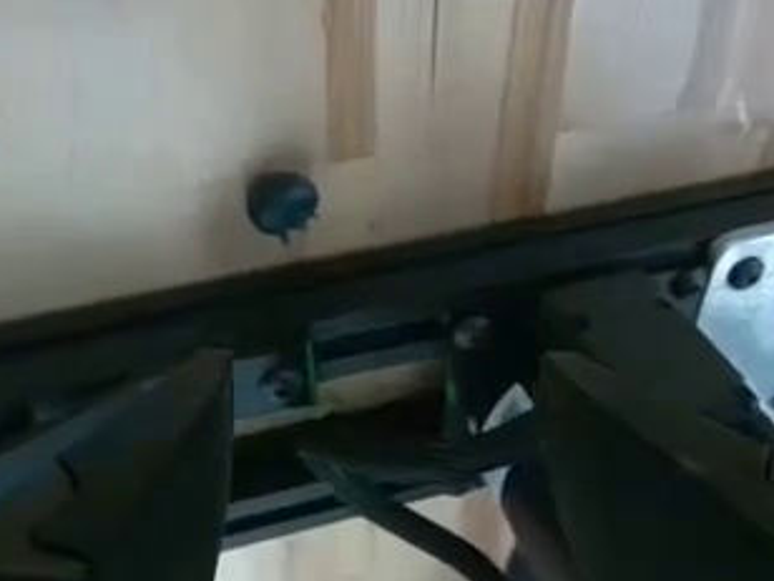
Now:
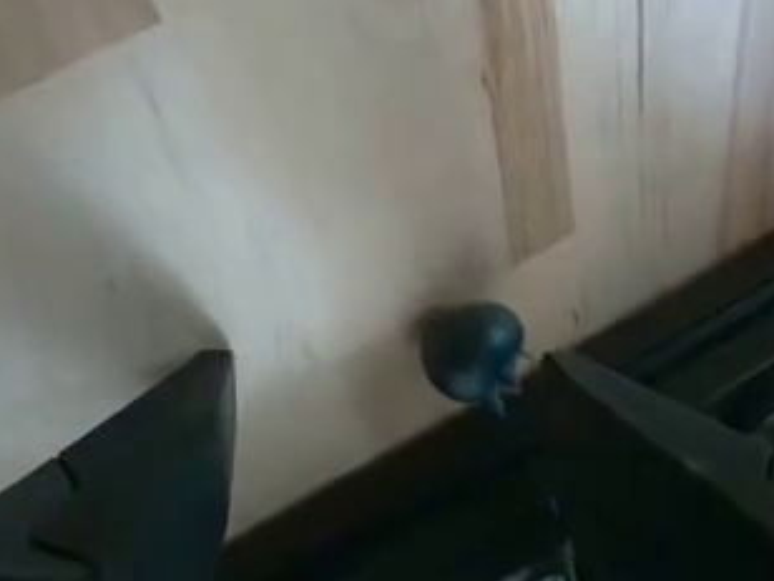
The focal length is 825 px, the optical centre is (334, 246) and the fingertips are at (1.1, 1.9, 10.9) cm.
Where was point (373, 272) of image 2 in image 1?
[227, 130]
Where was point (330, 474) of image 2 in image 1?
[173, 275]
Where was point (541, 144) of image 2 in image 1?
[357, 81]
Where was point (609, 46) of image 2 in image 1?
[412, 28]
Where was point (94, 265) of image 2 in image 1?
[55, 59]
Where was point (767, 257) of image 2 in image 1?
[516, 225]
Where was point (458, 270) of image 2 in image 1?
[287, 148]
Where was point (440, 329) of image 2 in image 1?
[262, 180]
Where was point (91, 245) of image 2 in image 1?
[56, 44]
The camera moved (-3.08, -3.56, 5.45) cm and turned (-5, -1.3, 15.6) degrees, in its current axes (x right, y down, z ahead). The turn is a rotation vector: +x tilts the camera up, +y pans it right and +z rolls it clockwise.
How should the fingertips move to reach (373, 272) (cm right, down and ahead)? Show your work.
In image 1: (227, 130)
Lens distortion: small
Without the rotation = (227, 130) rotated by (5, 1.3, -15.6) degrees = (207, 88)
Disparity in y = 88 - 272 = -184 px
Pixels from centre = 88 - 246 = -158 px
Depth = (focal length × move down - pixels from centre × move ahead) / disparity = (825 × (-3.56) - (-158) × 5.45) / (-184) = (-2937 - (-861.1)) / (-184) = -2075.9 / (-184) = 11.3 cm
Right of the camera = (x - centre x) × depth / focal length = (373 - 334) × 11.3 / 825 = 0.5 cm
Down from the camera = (y - centre y) × depth / focal length = (272 - 246) × 11.3 / 825 = 0.4 cm
Offset = (right, down, depth) - fingertips = (0.5, 0.4, 11.3) - (1.1, 1.9, 10.9) = (-0.6, -1.5, 0.4) cm
Between the fingers? maybe
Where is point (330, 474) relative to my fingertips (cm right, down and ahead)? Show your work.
In image 1: (173, 275)
Lens distortion: small
Without the rotation = (173, 275) rotated by (5, 1.3, -15.6) degrees = (196, 243)
Disparity in y = 243 - 474 = -231 px
Pixels from centre = 243 - 246 = -3 px
Depth = (focal length × move down - pixels from centre × move ahead) / disparity = (825 × (-3.56) - (-3) × 5.45) / (-231) = (-2937 - (-16.35)) / (-231) = -2920.65 / (-231) = 12.6 cm
Right of the camera = (x - centre x) × depth / focal length = (330 - 334) × 12.6 / 825 = -0.1 cm
Down from the camera = (y - centre y) × depth / focal length = (474 - 246) × 12.6 / 825 = 3.5 cm
Offset = (right, down, depth) - fingertips = (-0.1, 3.5, 12.6) - (1.1, 1.9, 10.9) = (-1.2, 1.6, 1.7) cm
Between the fingers? no
